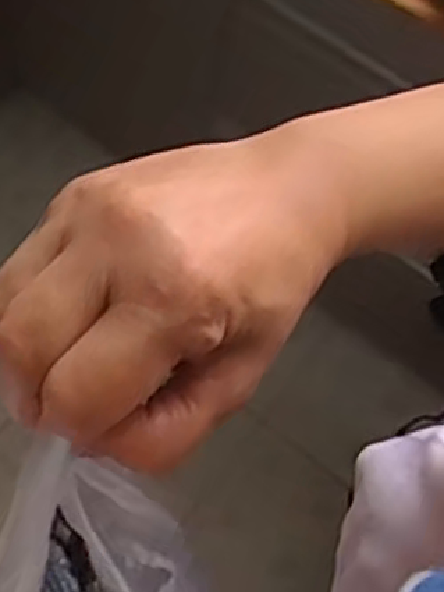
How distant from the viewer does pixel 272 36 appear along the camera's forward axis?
35.94 inches

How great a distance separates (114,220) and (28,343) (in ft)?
0.129

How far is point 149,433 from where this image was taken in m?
0.254

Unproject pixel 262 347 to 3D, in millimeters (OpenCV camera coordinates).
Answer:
(11, 15, 261)

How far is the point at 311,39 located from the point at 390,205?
2.105 ft

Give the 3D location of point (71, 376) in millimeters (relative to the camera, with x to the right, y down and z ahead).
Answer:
(-38, 20, 226)

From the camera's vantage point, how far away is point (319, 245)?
10.85 inches

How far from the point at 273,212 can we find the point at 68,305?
7.4 cm

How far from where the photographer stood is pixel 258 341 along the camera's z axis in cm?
25.8

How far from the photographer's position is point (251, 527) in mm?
1267

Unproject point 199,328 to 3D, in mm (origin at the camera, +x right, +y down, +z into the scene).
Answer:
(-6, 8, 232)

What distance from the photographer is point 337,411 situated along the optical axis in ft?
4.155

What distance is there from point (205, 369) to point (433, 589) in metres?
0.145

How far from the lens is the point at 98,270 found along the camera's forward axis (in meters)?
0.231

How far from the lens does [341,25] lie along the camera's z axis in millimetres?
860

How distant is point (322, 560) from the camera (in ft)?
4.203
